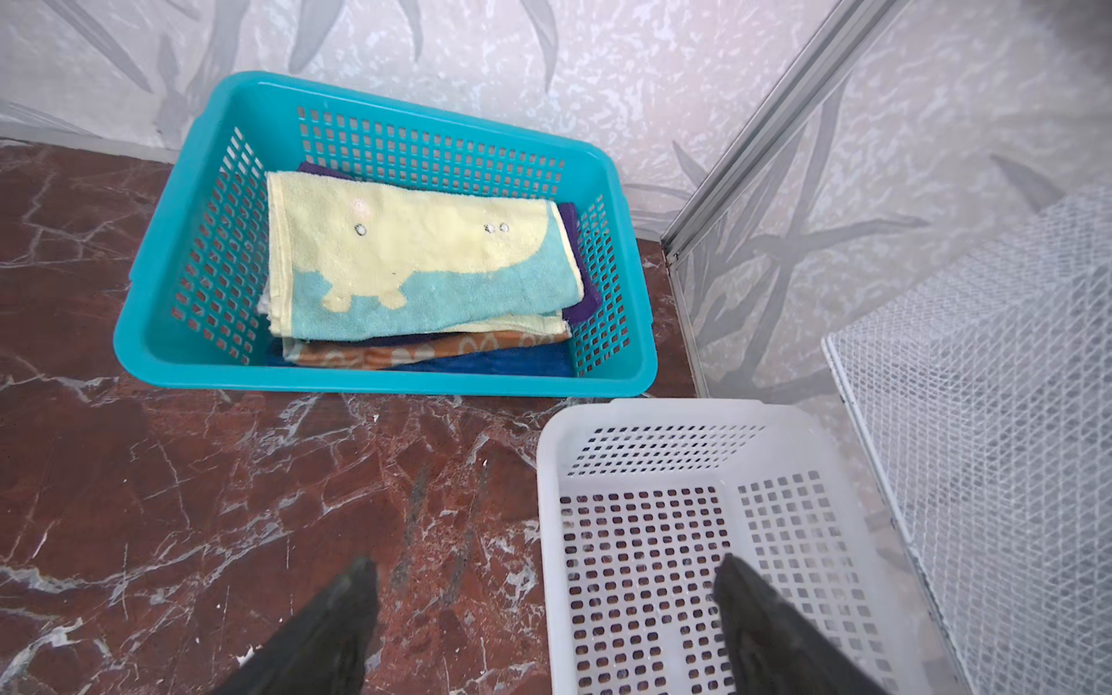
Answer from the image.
The yellow-and-teal towel at (416, 240) stays where it is. Does the purple towel at (586, 304) need to be moved left or right to reach it?
left

Which way must the yellow-and-teal towel at (416, 240) move to reach the teal basket at (198, 259), left or right?
left

The white basket at (662, 416) doesn't move. Which way, right or left, does the yellow-and-teal towel at (416, 240) need to travel in the image to reach it?
right

